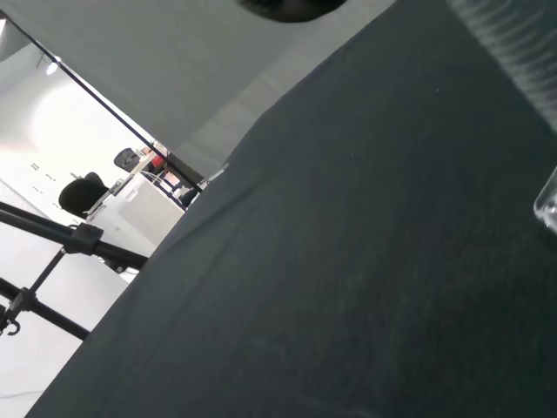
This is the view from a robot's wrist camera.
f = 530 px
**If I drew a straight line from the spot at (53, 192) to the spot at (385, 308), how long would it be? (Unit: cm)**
726.1 cm

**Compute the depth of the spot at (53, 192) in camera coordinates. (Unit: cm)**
682.8 cm.

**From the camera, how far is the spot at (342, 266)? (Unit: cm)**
I'd estimate 24.2 cm.

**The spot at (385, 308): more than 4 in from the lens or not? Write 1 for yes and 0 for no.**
1

